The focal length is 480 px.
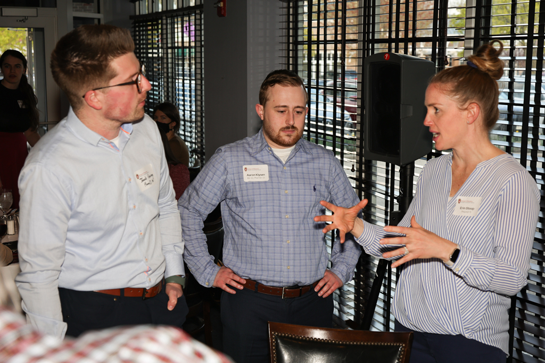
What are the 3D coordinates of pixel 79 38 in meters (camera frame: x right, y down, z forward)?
(-0.62, -0.46, 1.54)

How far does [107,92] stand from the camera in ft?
5.21

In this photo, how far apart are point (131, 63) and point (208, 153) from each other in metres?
3.40

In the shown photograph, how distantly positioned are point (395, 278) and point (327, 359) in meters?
1.64

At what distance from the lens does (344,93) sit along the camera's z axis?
3307 mm

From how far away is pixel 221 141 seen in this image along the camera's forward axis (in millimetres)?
4723

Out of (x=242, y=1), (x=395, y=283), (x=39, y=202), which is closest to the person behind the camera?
(x=39, y=202)

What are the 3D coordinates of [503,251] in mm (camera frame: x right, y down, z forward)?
(723, 218, 1506)

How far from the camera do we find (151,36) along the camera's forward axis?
21.6 ft

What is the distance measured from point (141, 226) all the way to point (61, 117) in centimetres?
590

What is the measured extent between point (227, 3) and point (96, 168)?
3148 millimetres

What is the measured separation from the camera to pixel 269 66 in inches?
162

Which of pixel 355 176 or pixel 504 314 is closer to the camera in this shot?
pixel 504 314

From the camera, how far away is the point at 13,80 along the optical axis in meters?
4.66

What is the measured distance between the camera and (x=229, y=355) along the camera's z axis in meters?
2.31

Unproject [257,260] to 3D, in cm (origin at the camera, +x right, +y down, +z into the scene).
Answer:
(-7, 35, 214)

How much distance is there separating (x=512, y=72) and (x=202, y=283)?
69.4 inches

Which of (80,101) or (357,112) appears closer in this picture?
(80,101)

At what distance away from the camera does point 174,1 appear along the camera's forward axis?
234 inches

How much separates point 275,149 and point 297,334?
88 centimetres

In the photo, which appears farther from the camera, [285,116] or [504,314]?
[285,116]

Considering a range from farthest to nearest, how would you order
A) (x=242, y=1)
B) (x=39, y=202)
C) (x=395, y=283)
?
1. (x=242, y=1)
2. (x=395, y=283)
3. (x=39, y=202)

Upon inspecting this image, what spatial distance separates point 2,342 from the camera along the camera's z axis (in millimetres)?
420
